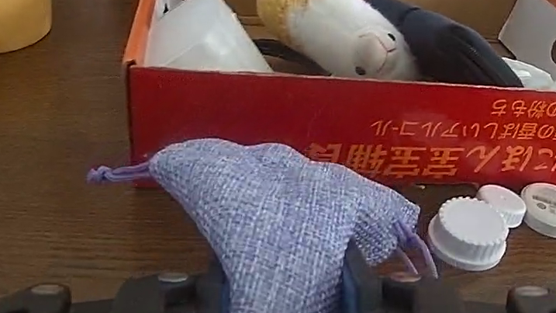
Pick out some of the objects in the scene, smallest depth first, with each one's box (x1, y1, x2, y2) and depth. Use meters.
white bottle cap: [428, 197, 508, 271]; 0.263 m
white bottle cap: [477, 185, 527, 229]; 0.296 m

